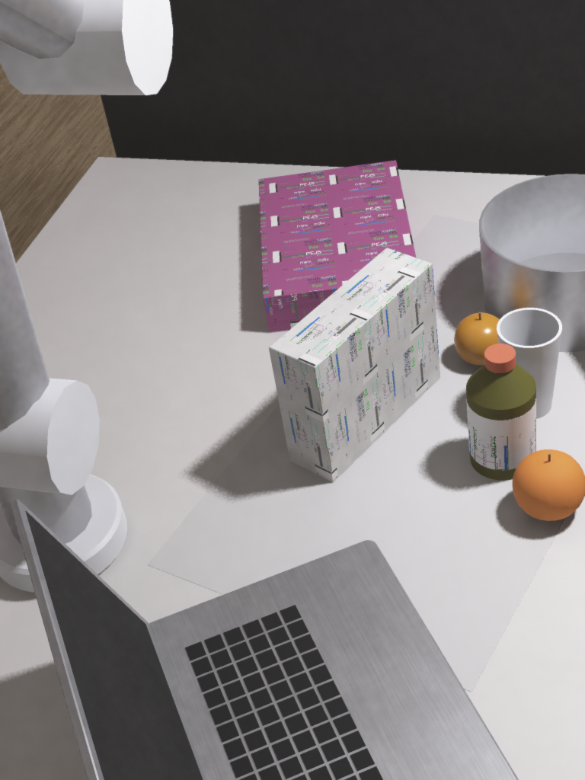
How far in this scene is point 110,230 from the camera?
5.634 ft

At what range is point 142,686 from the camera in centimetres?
101.4

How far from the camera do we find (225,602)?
1.163 m

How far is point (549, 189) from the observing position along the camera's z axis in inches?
57.85

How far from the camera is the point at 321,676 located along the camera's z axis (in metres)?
1.083

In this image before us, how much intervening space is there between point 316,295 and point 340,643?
1.608ft

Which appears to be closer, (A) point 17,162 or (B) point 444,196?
(B) point 444,196

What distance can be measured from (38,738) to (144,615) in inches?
6.10

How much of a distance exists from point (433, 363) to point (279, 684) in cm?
43.7

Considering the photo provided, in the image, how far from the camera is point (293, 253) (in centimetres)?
151.8

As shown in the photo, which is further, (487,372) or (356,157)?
(356,157)

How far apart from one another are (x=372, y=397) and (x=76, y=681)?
51.7 centimetres

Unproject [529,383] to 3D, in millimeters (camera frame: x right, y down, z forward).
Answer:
(234, -6, 1198)

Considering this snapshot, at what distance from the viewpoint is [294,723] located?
105.0 centimetres

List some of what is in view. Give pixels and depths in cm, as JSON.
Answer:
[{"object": "bottle", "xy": [500, 413], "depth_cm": 119.1}]

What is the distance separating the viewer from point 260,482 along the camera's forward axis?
1.296 m

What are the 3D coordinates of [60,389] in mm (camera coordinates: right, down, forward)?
(-215, 0, 1123)

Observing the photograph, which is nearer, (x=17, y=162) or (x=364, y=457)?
(x=364, y=457)
